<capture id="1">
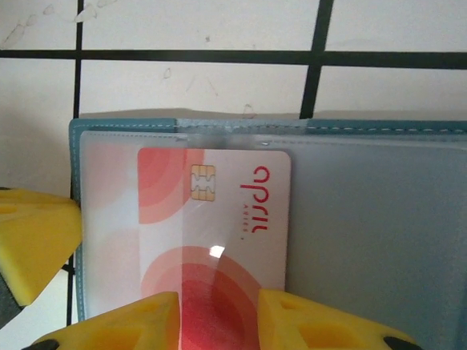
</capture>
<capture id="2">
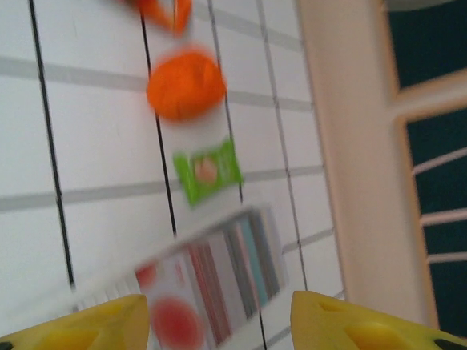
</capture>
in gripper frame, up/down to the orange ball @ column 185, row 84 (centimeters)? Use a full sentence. In the eye-in-hand camera, the up/down gap between the gripper's aim and the orange ball @ column 185, row 84 is 3.3 cm up.
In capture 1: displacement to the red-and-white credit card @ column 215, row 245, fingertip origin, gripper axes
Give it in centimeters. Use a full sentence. To bring the fingertips to the red-and-white credit card @ column 215, row 245, the gripper must move 0.1 cm to the left, 1.2 cm up and 1.4 cm forward.
